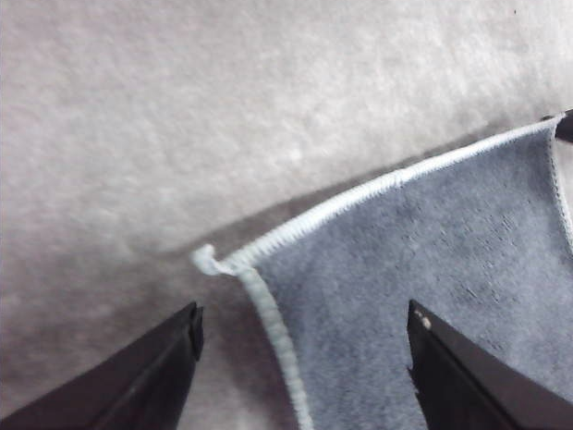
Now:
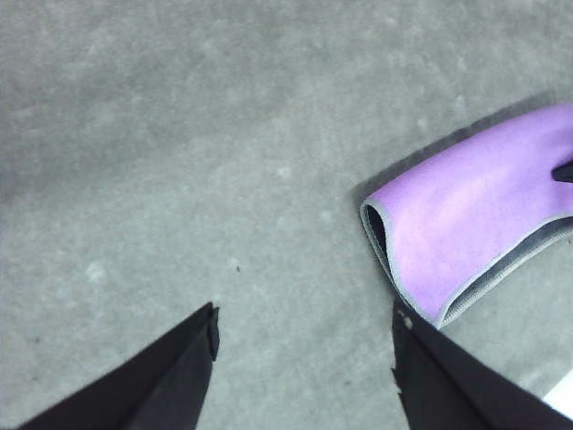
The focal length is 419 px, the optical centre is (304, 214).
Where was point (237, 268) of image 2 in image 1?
out of view
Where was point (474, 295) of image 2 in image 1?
out of view
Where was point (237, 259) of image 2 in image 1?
out of view
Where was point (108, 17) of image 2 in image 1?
out of view
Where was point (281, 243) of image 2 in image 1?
out of view
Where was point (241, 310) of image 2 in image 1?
out of view
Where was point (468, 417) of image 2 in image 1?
on the gripper
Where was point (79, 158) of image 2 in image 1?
out of view
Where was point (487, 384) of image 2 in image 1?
on the gripper
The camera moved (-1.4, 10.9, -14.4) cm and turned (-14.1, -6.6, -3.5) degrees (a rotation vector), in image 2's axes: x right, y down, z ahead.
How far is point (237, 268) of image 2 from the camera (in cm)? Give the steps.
Same point in image 1: out of view, so can't triangulate
Depth ≈ 27.1 cm
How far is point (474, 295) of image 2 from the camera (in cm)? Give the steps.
Same point in image 1: out of view, so can't triangulate
Depth ≈ 35.2 cm
